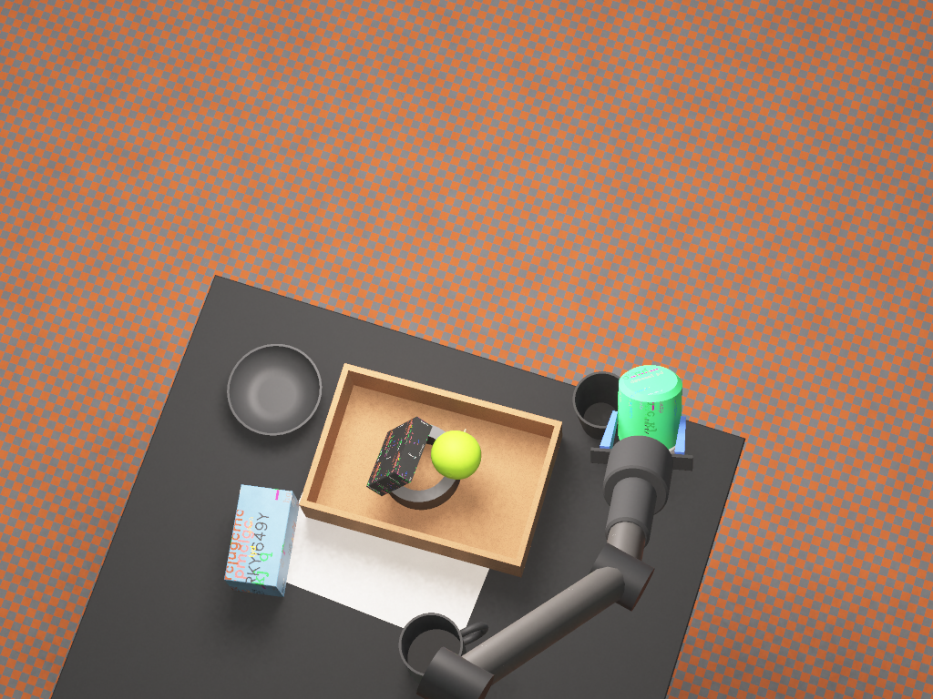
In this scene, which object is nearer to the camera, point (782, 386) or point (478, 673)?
point (478, 673)

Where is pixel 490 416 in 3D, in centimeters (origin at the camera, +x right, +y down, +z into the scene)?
(3.2, 8.9, 282.8)

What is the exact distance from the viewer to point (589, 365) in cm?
351.1

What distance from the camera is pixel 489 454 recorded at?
284.5cm

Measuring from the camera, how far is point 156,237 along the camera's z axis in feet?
11.857

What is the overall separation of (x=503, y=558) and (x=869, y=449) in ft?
3.104

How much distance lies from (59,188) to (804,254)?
4.185 ft

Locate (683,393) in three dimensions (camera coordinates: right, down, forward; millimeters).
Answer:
(357, 73, 3489)

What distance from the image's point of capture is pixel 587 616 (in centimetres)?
218.2

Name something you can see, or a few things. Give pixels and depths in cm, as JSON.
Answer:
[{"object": "mug", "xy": [431, 638], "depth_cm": 277.6}]

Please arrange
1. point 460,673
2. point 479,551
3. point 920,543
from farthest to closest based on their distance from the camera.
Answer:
point 920,543, point 479,551, point 460,673

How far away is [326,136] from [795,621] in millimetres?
1142

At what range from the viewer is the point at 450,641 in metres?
2.774

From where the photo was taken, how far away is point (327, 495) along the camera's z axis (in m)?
2.839

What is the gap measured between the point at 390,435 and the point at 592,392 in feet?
0.904

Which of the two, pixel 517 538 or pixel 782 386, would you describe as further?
pixel 782 386

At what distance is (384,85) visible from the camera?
3676 mm

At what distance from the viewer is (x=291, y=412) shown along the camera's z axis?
287.5 centimetres
